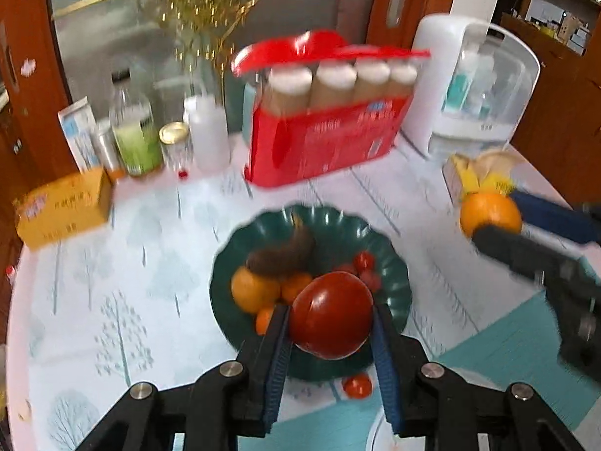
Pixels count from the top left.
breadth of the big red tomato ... 0.033 meters
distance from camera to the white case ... 0.518 meters
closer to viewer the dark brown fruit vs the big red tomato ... The big red tomato
